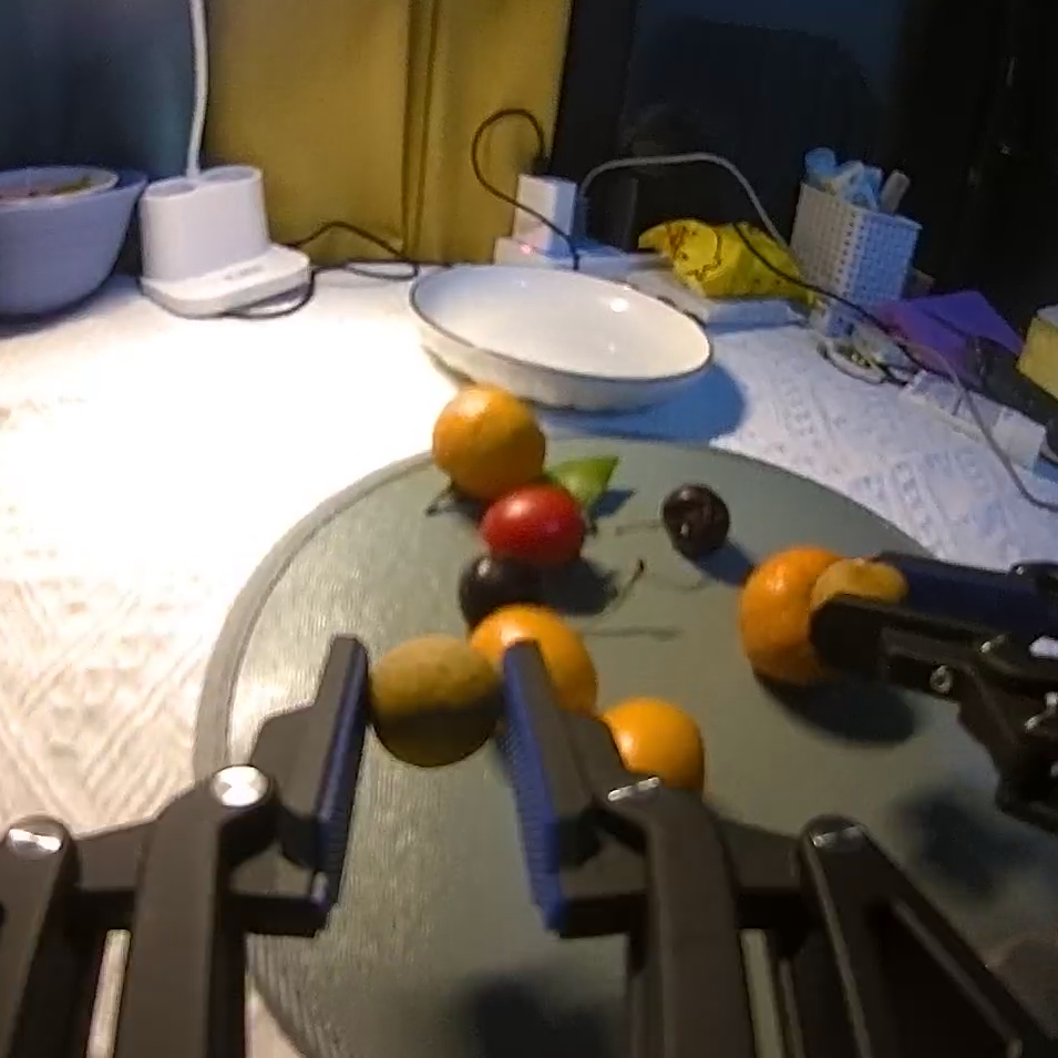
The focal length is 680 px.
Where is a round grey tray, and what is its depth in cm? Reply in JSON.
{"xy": [469, 1029], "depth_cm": 11.0}
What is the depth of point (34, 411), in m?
0.286
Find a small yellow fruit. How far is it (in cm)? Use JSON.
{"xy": [654, 735], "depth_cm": 14.3}
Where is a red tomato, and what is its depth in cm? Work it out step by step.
Pixel: (536, 524)
Edges: (486, 510), (584, 535)
Size in the image = √((584 − 486)² + (535 − 510)²) = 101 px
Actual size ≈ 3.4 cm
Distance from the camera = focal length × actual size / size in the image = 680 × 3.4 / 101 = 22.9 cm
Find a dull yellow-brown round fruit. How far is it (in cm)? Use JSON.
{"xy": [438, 695], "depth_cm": 11.1}
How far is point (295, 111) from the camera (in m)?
0.429
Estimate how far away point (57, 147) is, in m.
0.413
